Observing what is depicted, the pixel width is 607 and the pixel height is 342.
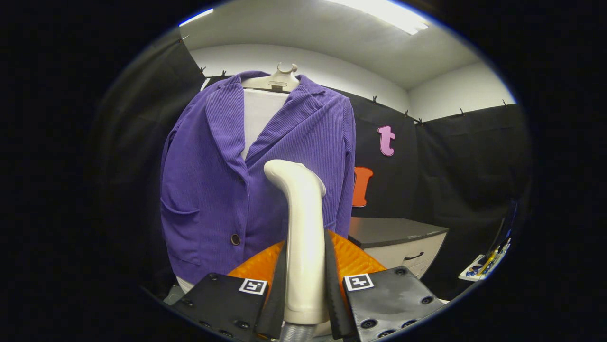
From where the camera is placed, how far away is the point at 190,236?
209 mm

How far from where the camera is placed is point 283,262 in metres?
0.09

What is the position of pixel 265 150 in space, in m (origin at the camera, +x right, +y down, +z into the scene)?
(-0.075, -0.053, 0.265)

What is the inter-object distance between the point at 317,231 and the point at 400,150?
1294 millimetres

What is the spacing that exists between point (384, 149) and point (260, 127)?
1055 millimetres

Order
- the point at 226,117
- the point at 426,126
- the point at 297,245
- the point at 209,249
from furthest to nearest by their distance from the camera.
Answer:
1. the point at 426,126
2. the point at 226,117
3. the point at 209,249
4. the point at 297,245

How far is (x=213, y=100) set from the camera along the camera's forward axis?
0.804 ft

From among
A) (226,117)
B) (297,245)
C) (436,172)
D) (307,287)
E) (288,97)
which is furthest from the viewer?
(436,172)

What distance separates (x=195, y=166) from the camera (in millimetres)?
235

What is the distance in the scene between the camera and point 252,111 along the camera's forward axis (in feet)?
0.94

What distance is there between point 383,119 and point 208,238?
140.1 centimetres

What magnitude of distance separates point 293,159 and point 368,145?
3.067 ft

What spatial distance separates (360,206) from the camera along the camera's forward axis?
1015mm

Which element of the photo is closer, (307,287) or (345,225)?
(307,287)

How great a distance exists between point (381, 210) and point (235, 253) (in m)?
1.07

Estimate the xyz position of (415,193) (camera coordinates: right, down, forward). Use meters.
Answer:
(0.929, 0.163, 1.110)

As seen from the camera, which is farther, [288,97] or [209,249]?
[288,97]

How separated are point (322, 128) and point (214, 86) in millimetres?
326

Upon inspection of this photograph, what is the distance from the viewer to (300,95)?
0.29 metres

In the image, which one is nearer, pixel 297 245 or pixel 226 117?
pixel 297 245

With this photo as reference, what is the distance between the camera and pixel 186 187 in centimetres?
22.3

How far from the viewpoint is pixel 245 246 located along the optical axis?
22.0 cm

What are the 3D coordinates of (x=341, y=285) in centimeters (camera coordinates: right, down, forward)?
(1.8, 6.7, 6.2)
